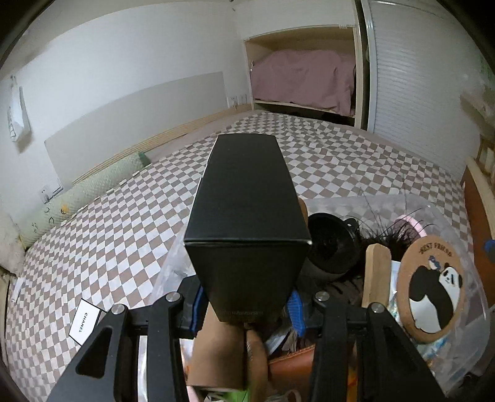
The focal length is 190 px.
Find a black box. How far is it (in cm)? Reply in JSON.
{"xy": [248, 239], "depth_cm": 5.9}
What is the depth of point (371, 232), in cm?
19.7
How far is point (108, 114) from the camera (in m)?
0.704
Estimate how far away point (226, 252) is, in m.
0.061
